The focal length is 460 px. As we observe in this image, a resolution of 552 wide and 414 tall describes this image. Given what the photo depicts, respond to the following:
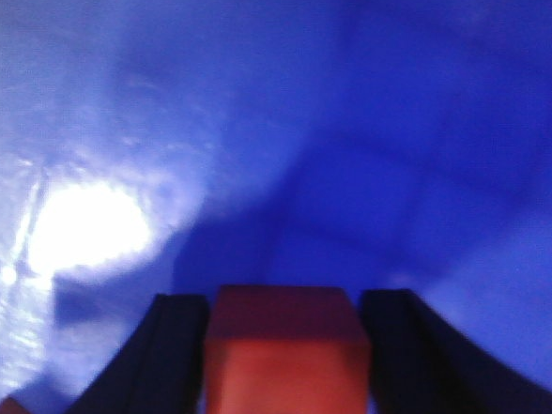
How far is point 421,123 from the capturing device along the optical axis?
138mm

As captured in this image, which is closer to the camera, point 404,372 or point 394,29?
point 404,372

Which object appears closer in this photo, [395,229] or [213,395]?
[213,395]

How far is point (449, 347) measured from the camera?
0.087 metres

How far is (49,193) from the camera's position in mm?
129

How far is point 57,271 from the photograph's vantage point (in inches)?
5.11

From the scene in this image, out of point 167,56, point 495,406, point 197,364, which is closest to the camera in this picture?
point 495,406

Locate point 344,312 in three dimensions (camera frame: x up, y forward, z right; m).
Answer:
(-0.025, 0.110, 0.016)

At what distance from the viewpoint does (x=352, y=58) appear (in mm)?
133

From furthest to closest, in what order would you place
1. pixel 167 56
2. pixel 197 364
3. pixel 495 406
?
pixel 167 56
pixel 197 364
pixel 495 406

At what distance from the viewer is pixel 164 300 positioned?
109 mm

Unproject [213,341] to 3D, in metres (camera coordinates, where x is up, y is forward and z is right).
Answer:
(-0.028, 0.096, -0.013)

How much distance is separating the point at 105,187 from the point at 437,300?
10.5cm

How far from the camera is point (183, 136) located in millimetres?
131

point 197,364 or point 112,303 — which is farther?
point 112,303

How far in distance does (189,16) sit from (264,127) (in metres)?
0.036

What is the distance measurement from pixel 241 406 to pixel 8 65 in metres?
0.105

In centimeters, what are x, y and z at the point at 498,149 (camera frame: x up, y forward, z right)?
(1.8, 14.1, 6.8)

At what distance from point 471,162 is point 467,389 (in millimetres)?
84

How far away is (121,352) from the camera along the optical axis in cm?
9.1

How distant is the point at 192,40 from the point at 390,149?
0.065 metres

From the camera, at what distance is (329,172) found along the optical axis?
136 mm
